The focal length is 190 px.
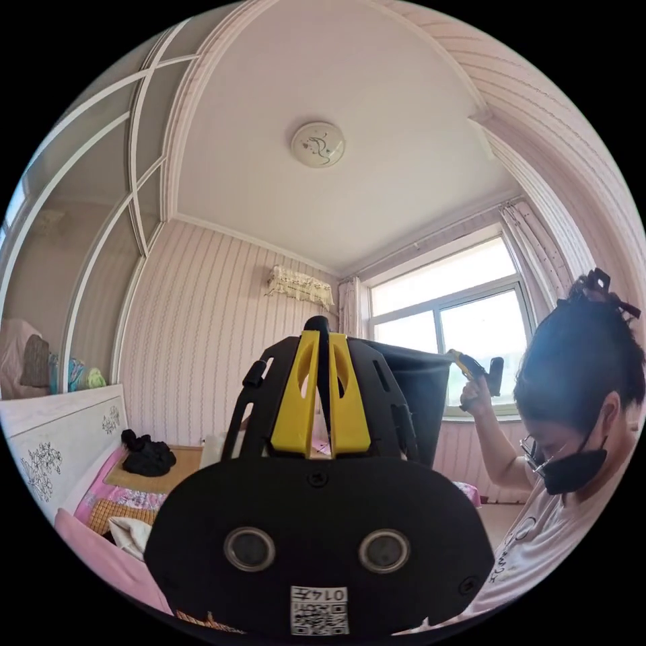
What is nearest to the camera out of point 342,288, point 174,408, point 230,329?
point 174,408

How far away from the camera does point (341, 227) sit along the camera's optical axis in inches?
88.90

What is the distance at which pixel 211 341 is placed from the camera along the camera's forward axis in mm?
1894

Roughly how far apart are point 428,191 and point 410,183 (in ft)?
0.817

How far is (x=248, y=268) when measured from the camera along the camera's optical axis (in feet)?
7.696

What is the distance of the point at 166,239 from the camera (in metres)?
1.652

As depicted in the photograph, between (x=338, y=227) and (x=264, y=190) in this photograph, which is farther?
(x=338, y=227)

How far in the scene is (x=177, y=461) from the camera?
108.7 cm

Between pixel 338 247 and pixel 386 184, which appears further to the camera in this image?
pixel 338 247

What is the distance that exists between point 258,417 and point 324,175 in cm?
212.3

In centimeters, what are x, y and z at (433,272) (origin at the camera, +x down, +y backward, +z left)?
(-86.9, -248.6, -159.7)

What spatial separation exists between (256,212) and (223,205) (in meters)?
0.426

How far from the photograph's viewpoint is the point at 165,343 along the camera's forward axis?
156.1 cm

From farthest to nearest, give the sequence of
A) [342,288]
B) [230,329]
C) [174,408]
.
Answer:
1. [342,288]
2. [230,329]
3. [174,408]

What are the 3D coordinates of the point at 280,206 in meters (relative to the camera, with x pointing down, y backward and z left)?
(-1.440, -1.883, 0.530)

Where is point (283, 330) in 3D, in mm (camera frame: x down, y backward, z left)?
(-7, -2511, 579)

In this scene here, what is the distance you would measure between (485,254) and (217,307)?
3474 millimetres

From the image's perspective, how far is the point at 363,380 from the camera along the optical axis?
85 millimetres

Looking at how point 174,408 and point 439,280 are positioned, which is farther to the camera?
point 439,280

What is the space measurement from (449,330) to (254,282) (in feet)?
8.705

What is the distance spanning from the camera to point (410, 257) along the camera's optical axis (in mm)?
2410

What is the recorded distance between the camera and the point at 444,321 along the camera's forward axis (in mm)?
2258

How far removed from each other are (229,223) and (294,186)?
105.2cm
